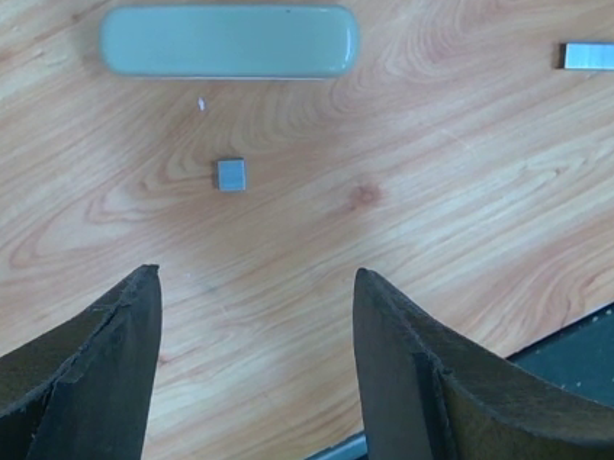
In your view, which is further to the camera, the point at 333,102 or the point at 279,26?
the point at 333,102

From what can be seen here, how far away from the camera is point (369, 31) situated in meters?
0.29

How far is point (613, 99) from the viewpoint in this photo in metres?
0.32

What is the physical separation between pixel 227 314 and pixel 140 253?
0.05 meters

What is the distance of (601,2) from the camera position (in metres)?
0.31

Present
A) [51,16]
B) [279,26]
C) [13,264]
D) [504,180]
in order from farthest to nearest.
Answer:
[504,180] > [13,264] > [51,16] > [279,26]

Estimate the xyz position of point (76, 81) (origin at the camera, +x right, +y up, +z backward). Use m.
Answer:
(-0.106, 0.068, -0.278)

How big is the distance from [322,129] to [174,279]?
103mm

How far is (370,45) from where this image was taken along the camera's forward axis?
0.972 ft

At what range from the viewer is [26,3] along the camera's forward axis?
26.7 cm

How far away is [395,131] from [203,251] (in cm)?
11.0

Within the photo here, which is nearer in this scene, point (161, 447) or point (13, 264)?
point (13, 264)

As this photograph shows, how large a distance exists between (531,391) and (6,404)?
0.07m

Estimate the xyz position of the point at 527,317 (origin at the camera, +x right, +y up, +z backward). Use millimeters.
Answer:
(116, -46, -341)

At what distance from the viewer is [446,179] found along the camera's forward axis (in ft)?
1.04

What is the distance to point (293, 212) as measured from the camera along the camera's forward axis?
308mm

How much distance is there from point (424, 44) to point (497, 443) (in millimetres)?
264

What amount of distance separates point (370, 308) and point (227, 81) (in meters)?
0.19

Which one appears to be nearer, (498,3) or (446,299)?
(498,3)

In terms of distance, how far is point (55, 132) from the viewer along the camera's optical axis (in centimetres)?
28.1

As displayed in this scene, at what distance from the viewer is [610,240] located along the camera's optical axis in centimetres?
33.9

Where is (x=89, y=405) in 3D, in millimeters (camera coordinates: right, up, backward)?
(-29, -23, -82)

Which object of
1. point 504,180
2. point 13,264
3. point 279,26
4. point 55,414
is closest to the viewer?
point 55,414
